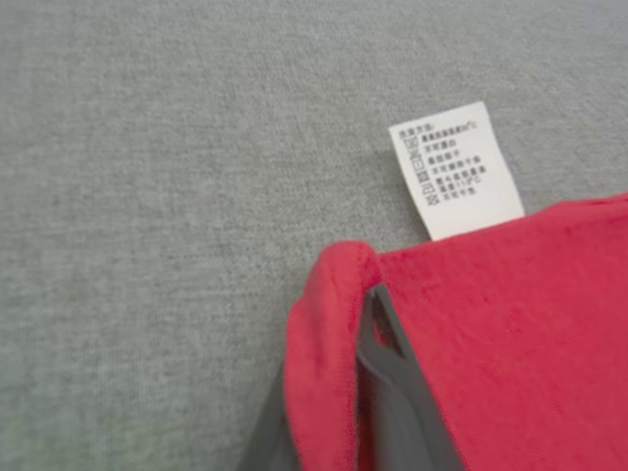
[INFO] the surface at (28, 258) depth from viewpoint: 95 millimeters
[INFO] estimated depth of the surface at (95, 341): 87 millimeters
[INFO] the surface at (105, 245) camera range: 100 millimeters
[INFO] farther item, the surface at (199, 51) vs the surface at (452, 50): The surface at (452, 50)
